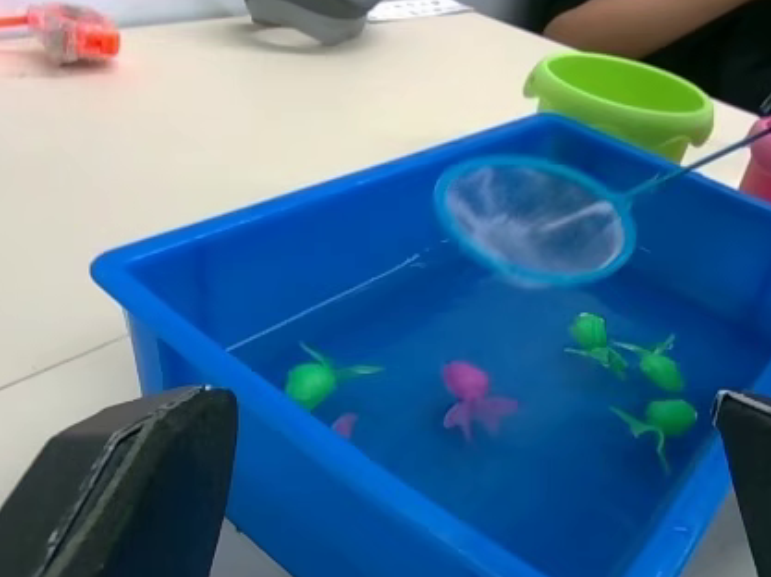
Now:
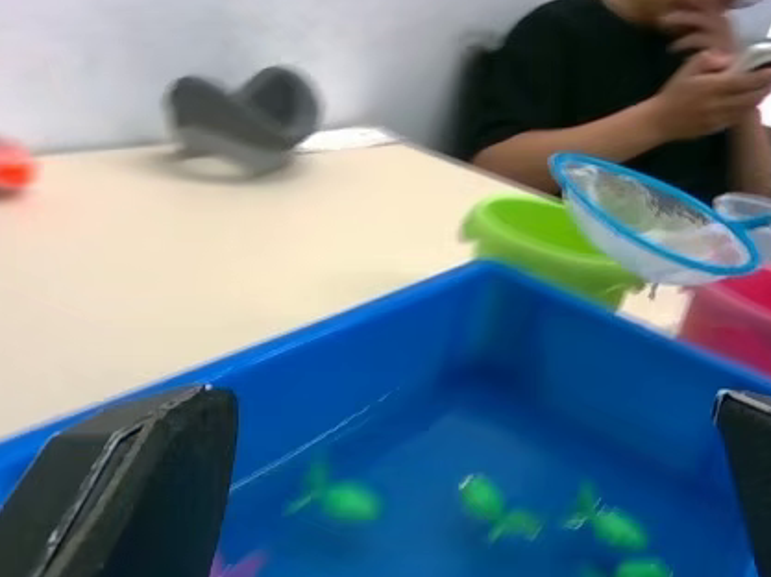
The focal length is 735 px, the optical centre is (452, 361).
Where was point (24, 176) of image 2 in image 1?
[114, 46]
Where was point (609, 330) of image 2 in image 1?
[667, 180]
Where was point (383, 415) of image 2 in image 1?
[448, 258]
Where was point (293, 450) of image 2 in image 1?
[365, 283]
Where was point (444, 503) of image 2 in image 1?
[502, 335]
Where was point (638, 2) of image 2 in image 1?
out of view
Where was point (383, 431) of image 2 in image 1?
[448, 274]
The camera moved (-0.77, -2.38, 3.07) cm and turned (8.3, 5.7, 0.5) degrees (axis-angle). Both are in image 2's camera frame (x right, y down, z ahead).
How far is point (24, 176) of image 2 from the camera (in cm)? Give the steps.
Same point in image 1: (114, 46)
Lens distortion: small
With the camera's turn undone = (114, 46) rotated by (-8.3, -5.7, -0.5) degrees = (39, 156)
Shift in y = 156 - 176 = -20 px
Pixels from centre = 156 - 361 = -205 px
Depth = (focal length · move down - pixels from centre · move ahead) / shift = (735 · (-2.38) - (-205) · 3.07) / (-20) = (-1749.3 - (-629.35)) / (-20) = -1119.95 / (-20) = 56.0 cm
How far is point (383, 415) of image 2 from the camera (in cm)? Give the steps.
Same point in image 1: (448, 258)
Lens distortion: small
With the camera's turn undone = (448, 258) rotated by (-8.3, -5.7, -0.5) degrees = (374, 365)
Shift in y = 365 - 415 = -50 px
Pixels from centre = 365 - 361 = 4 px
Depth = (focal length · move down - pixels from centre · move ahead) / shift = (735 · (-2.38) - 4 · 3.07) / (-50) = (-1749.3 - 12.28) / (-50) = -1761.58 / (-50) = 35.2 cm
